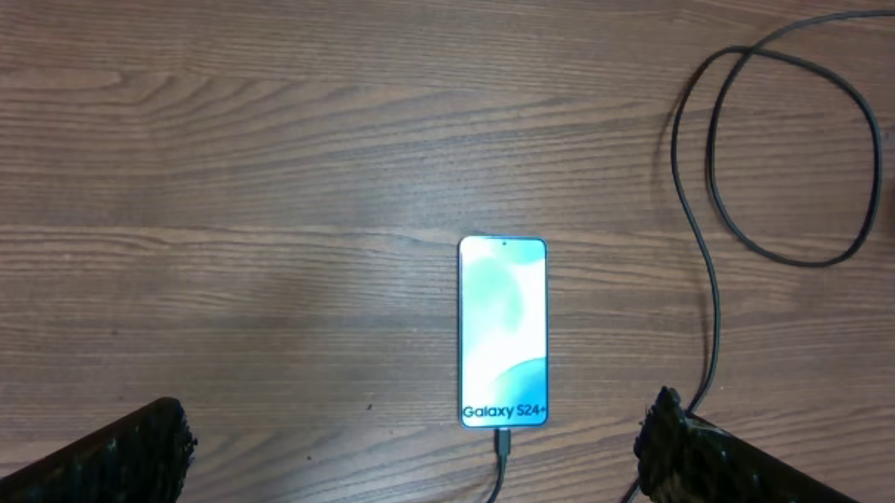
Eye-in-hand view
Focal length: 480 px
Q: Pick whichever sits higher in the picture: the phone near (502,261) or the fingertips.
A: The phone near (502,261)
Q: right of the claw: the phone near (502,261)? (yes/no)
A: Yes
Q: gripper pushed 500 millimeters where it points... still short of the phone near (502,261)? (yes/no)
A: No
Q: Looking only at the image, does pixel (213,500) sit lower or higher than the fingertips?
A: Lower
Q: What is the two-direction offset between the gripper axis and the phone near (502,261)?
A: Right 66 millimeters and down 107 millimeters
